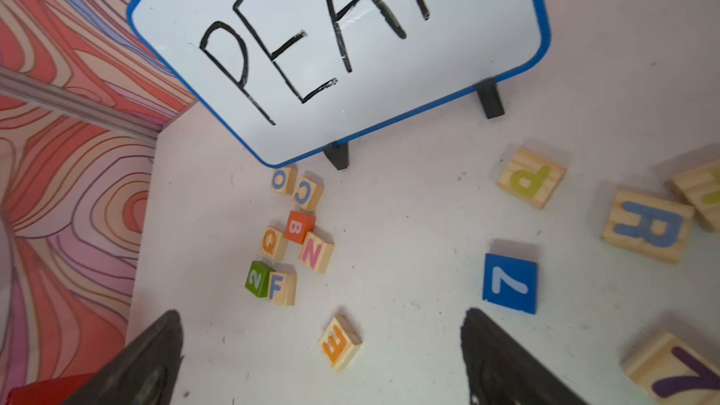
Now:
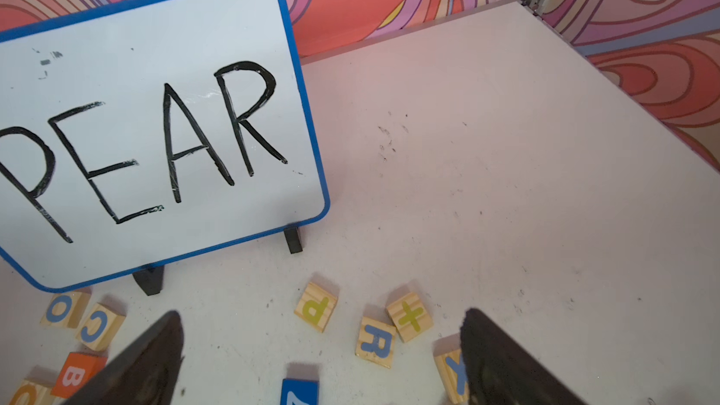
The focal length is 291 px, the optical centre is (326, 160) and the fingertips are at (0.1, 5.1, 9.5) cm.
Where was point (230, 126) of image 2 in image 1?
out of view
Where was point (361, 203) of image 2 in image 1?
[609, 35]
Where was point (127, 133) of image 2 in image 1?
[292, 1]
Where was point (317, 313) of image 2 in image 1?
[533, 185]
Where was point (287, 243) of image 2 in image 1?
[483, 106]
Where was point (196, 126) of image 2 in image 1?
out of view
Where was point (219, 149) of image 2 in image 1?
out of view
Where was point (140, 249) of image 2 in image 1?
[324, 126]
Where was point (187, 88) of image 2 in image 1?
out of view
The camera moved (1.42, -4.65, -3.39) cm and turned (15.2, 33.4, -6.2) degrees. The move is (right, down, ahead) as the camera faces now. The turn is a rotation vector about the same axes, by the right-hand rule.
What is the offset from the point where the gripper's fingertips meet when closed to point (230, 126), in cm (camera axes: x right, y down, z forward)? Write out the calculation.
In image 1: out of view, so can't triangulate
Estimated depth ≈ 24.3 cm
Right of the camera ≈ -8.0 cm
Down from the camera ≈ -2.6 cm
From the fingertips = (right, down, depth) - fingertips = (-8.0, -2.6, 24.3) - (0.1, 5.1, 9.5) = (-8.1, -7.7, 14.8) cm
Between the fingers? no
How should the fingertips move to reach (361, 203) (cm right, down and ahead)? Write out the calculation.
In image 1: (609, 35)
Lens distortion: small, but non-square pixels can throw off triangulation
Estimated depth ≈ 33.0 cm
Right of the camera ≈ 4.0 cm
Down from the camera ≈ 4.6 cm
From the fingertips = (right, down, depth) - fingertips = (4.0, 4.6, 33.0) - (0.1, 5.1, 9.5) = (3.9, -0.5, 23.5) cm
Between the fingers? no
